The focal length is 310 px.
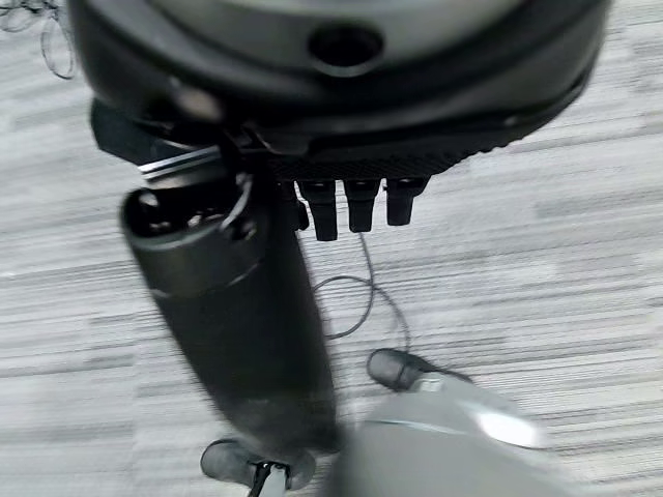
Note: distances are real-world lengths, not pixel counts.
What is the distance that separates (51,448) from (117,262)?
39.1cm

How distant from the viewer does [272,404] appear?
78 millimetres

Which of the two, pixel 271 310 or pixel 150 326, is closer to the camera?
pixel 271 310

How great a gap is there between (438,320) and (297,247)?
0.570 m

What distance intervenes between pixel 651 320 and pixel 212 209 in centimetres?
79.9

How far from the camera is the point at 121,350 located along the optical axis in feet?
2.037

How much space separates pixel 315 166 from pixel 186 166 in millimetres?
25

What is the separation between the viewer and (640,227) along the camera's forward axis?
1.891 feet

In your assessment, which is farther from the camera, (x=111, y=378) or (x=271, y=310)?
(x=111, y=378)

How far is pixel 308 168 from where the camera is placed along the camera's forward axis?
0.067 m

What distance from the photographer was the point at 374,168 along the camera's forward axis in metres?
0.072

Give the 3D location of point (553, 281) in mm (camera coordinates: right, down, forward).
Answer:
(420, 43, 581)

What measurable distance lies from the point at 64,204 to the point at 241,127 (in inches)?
32.35

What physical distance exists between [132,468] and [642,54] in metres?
1.293

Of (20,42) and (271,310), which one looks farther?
(20,42)

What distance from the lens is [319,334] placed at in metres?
0.078

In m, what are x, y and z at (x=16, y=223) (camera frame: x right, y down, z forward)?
(-0.672, -0.075, 0.667)

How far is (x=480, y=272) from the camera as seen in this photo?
0.590 metres

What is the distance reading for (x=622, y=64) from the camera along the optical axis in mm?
606

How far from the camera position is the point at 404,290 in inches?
23.42

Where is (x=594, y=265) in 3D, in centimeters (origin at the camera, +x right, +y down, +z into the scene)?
(49.4, 1.4, 57.8)
